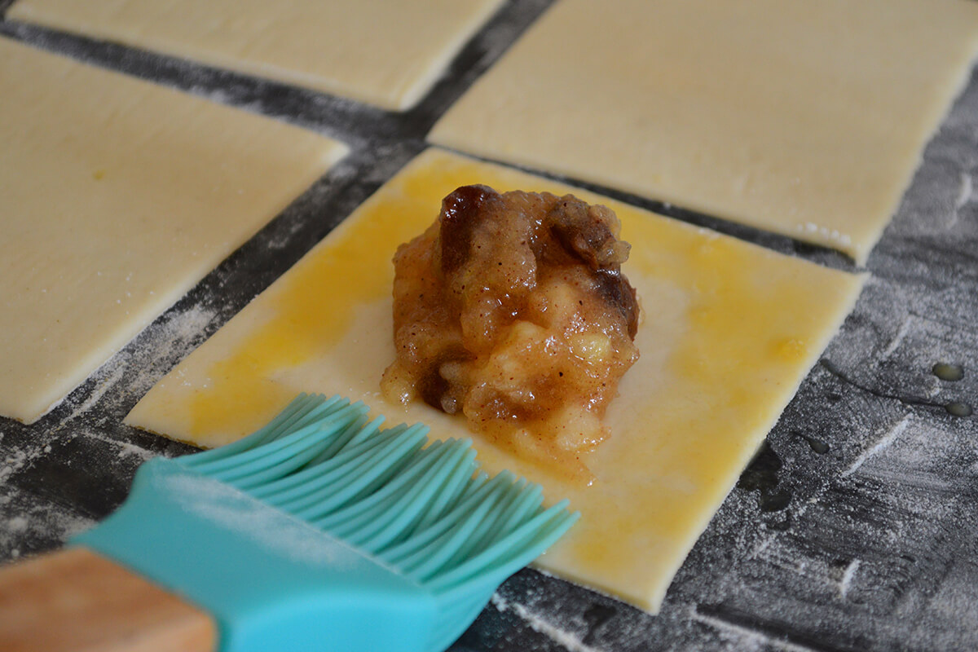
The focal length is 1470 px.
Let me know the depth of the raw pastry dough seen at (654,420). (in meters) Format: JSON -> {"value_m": 0.235}
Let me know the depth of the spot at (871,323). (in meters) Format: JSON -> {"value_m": 0.257}
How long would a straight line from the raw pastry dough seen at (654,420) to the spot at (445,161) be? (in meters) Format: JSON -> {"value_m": 0.080}
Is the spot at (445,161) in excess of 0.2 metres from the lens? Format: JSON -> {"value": true}
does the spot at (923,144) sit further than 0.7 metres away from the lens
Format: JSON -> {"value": false}
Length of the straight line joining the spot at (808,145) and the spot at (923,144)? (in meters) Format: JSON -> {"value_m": 0.024}
